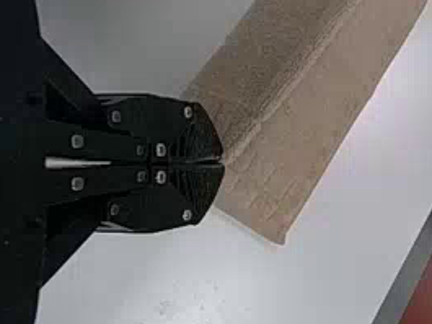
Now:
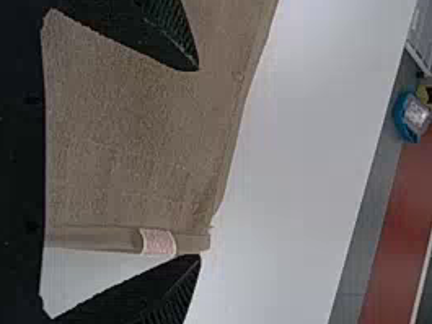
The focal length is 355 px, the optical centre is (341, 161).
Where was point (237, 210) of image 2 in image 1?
[316, 220]
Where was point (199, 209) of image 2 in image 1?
[293, 208]
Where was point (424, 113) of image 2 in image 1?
out of view
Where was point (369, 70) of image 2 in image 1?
out of view
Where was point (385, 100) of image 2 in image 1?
out of view
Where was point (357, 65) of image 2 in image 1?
[431, 138]
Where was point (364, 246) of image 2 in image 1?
out of view
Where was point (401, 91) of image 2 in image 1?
out of view
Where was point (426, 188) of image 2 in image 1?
out of view
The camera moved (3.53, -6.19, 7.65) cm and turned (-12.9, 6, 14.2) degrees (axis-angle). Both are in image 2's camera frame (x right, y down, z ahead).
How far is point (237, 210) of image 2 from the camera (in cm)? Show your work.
In image 1: (316, 220)
Lens distortion: small
Corrected for the turn = (316, 220) rotated by (12.9, -6, -14.2) degrees = (284, 149)
Parallax in y = 149 - 210 = -61 px
Pixels from centre = 149 - 161 = -12 px
Depth = (focal length × move down - pixels from centre × move ahead) / parallax = (355 × (-6.19) - (-12) × 7.65) / (-61) = (-2197.45 - (-91.8)) / (-61) = -2105.65 / (-61) = 34.5 cm
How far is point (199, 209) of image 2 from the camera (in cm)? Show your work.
In image 1: (293, 208)
Lens distortion: small
Corrected for the turn = (293, 208) rotated by (12.9, -6, -14.2) degrees = (259, 144)
Parallax in y = 144 - 209 = -65 px
Pixels from centre = 144 - 161 = -17 px
Depth = (focal length × move down - pixels from centre × move ahead) / parallax = (355 × (-6.19) - (-17) × 7.65) / (-65) = (-2197.45 - (-130.05)) / (-65) = -2067.4 / (-65) = 31.8 cm
